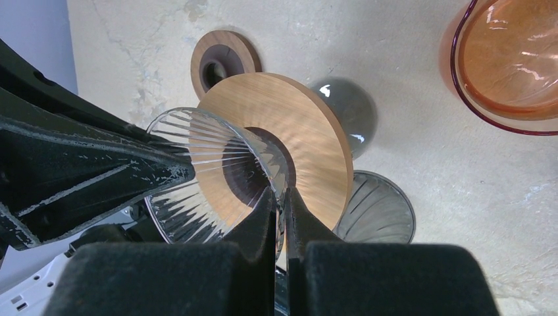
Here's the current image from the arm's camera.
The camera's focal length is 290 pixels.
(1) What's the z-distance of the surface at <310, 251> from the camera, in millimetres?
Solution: Roughly 35 millimetres.
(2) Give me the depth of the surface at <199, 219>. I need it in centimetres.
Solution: Roughly 18.6 centimetres.
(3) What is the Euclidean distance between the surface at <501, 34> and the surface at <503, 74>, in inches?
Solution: About 1.2 inches, straight-line.
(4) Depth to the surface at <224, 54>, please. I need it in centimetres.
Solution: Its depth is about 32.1 centimetres.
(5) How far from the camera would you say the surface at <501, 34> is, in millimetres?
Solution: I'd say 211 millimetres.
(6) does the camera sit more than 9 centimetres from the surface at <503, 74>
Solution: yes
